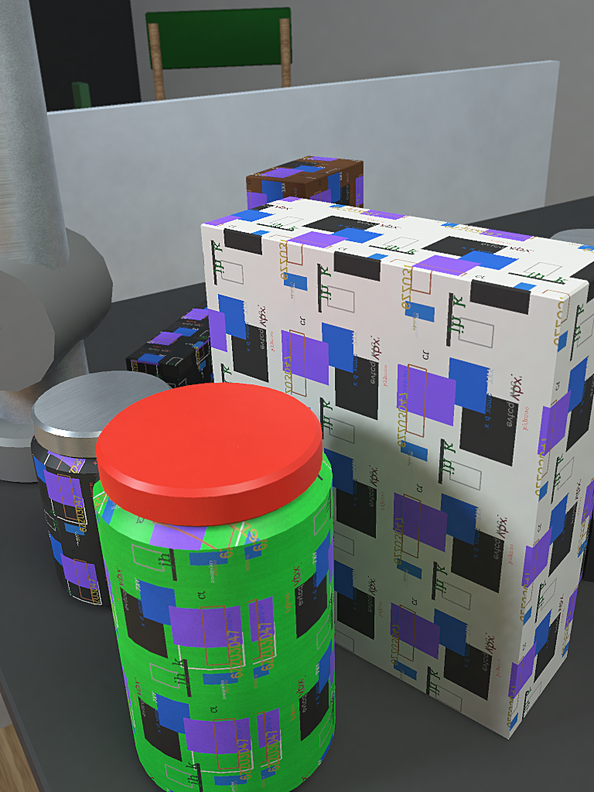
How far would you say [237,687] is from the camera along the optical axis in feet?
0.956

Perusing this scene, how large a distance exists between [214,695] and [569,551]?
16.1 cm

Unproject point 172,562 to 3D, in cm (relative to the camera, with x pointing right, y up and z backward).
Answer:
(-4.1, -5.5, -26.7)

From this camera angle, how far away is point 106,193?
0.928 m

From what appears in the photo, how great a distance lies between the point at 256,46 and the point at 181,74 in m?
1.845

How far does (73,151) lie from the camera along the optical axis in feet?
2.924

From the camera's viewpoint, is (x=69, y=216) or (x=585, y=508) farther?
(x=69, y=216)

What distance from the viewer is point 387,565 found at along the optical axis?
36.0 cm

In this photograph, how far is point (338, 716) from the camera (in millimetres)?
366

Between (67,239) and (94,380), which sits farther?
(67,239)

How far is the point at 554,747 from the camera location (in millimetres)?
348

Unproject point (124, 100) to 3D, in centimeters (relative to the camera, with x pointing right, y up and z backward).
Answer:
(-89.9, 154.2, -424.4)

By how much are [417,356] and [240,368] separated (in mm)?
99

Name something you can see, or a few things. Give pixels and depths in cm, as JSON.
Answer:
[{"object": "jar", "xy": [221, 584], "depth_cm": 27.0}]

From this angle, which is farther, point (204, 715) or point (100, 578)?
point (100, 578)

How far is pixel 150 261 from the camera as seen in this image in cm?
98.8

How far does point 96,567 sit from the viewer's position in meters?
0.417

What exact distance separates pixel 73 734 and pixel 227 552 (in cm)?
16.0
